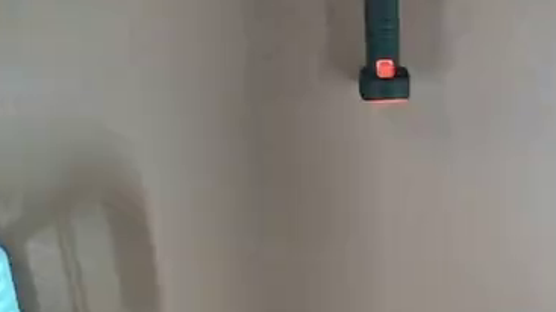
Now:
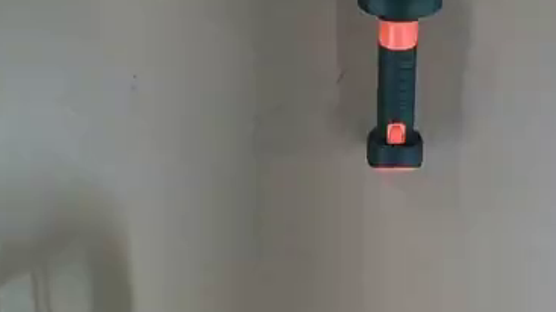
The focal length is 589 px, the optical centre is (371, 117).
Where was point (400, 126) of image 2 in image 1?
[388, 62]
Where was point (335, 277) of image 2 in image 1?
[337, 206]
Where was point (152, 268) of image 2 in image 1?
[168, 212]
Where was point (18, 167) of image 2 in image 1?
[32, 128]
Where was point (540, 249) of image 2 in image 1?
[520, 165]
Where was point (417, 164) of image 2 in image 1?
[405, 95]
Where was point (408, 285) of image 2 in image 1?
[404, 207]
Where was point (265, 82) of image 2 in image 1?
[259, 31]
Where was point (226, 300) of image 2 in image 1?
[239, 235]
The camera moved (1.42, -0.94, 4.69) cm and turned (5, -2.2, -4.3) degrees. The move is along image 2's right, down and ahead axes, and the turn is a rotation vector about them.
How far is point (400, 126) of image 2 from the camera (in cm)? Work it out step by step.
Same point in image 1: (388, 62)
Lens distortion: small
Corrected for the turn = (388, 62) rotated by (-5, 2.2, 4.3) degrees = (413, 116)
Parallax in x = 413 - 400 = 13 px
Pixels from centre = 413 - 371 = 42 px
Depth = (focal length * move right - pixels from centre * move ahead) / parallax = (589 * 1.42 - 42 * 4.69) / 13 = (836.38 - 196.98) / 13 = 639.4 / 13 = 49.2 cm
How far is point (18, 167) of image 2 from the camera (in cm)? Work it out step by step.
Same point in image 1: (32, 128)
Lens distortion: small
Corrected for the turn = (32, 128) rotated by (-5, 2.2, 4.3) degrees = (59, 155)
Parallax in x = 59 - 18 = 41 px
Pixels from centre = 59 - 371 = -312 px
Depth = (focal length * move right - pixels from centre * move ahead) / parallax = (589 * 1.42 - (-312) * 4.69) / 41 = (836.38 - (-1463.28)) / 41 = 2299.66 / 41 = 56.1 cm
